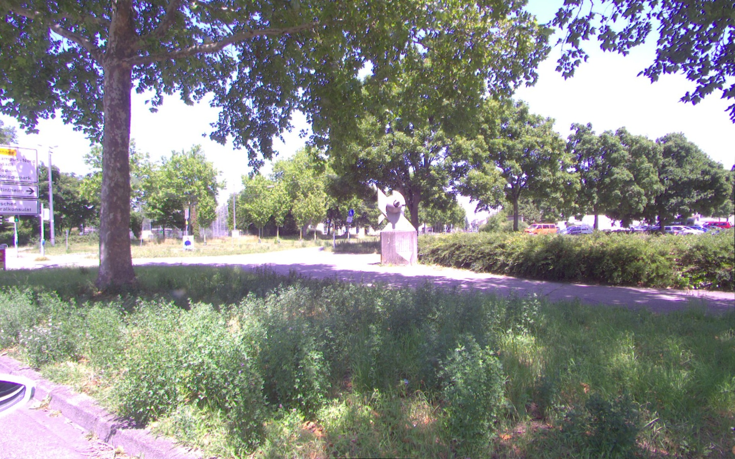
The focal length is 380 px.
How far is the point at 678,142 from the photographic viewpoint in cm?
3271

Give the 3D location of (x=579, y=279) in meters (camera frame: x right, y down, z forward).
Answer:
(5.79, 1.15, 10.32)

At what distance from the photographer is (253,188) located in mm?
63893

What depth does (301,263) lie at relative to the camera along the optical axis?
18.6 m

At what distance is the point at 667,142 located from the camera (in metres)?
35.2

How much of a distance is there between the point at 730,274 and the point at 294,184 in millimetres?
58933

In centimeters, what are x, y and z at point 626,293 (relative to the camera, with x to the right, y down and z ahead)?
(588, 124, 857)

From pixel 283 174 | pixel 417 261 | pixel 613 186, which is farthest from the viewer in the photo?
pixel 283 174

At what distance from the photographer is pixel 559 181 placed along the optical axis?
87.3ft

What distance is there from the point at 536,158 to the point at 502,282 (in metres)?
20.3

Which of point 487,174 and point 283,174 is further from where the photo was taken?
point 283,174

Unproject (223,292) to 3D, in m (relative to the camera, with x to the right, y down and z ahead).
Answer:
(-3.11, 1.16, 8.09)

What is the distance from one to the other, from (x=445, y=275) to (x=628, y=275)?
5034 millimetres

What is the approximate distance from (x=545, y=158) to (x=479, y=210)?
6.88 m

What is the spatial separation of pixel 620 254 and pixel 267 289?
876cm

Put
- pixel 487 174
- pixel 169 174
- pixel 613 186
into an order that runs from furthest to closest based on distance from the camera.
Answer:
pixel 169 174 → pixel 613 186 → pixel 487 174

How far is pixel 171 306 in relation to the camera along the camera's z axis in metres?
6.41

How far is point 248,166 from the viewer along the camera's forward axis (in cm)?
1349

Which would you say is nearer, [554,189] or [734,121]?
[734,121]

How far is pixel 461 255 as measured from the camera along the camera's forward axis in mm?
14228

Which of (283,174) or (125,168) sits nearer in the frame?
(125,168)

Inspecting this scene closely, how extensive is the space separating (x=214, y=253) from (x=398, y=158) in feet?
44.8

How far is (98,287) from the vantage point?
798 centimetres
